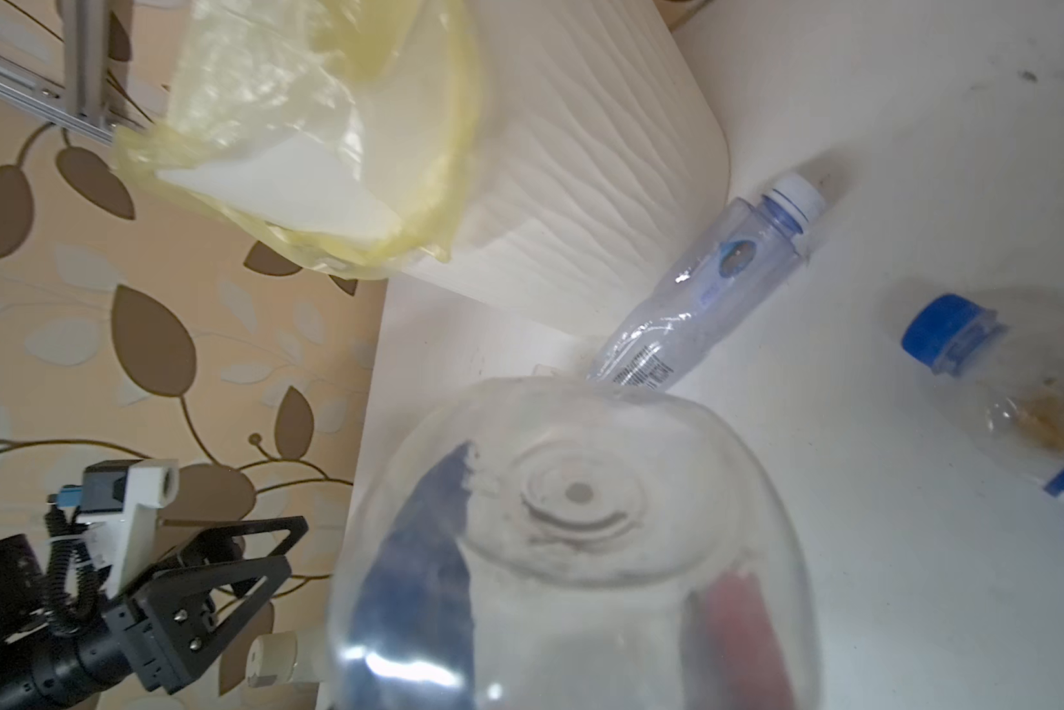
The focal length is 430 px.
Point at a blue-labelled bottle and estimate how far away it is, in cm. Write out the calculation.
Position in the image: (736, 263)
Opposite edges: (678, 259), (741, 322)
Size in pixels = sqrt((741 - 678)**2 + (322 - 259)**2) = 89 px
Physical size ~ 6.0 cm
Depth = focal length * physical size / size in pixels = 430 * 6.0 / 89 = 29.0 cm
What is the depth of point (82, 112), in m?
0.553
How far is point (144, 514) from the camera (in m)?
0.331
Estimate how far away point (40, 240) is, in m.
0.538
